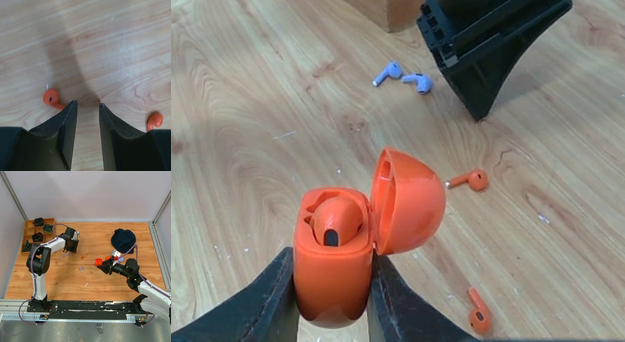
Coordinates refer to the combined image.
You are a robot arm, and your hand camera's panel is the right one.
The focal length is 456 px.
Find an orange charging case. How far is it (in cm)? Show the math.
Location: (352, 239)
Edges: (296, 296), (418, 160)
Apparent size = sqrt((418 - 296)^2 + (296 - 160)^2) = 183 px
True size: about 4.7 cm
Distance from the camera = focal length * true size / apparent size = 456 * 4.7 / 183 = 11.7 cm
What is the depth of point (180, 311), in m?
0.331
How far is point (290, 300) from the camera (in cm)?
11.9
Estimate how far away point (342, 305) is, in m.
0.115
